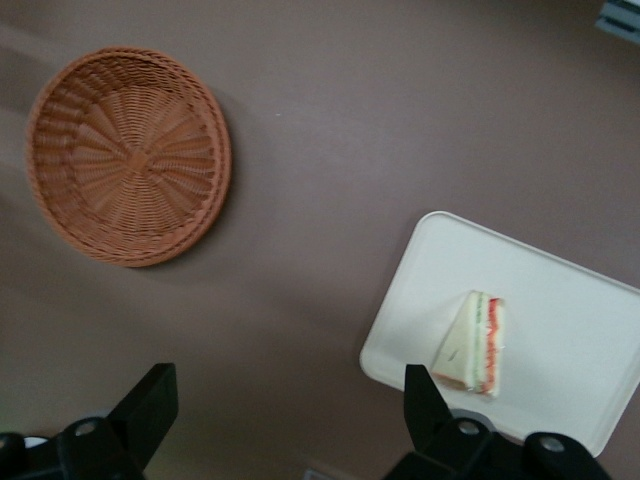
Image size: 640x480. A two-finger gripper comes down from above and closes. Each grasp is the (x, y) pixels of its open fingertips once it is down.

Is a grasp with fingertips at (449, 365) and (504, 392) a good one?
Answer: Yes

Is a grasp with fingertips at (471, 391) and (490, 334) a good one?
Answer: No

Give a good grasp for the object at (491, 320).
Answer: [[450, 370], [511, 354]]

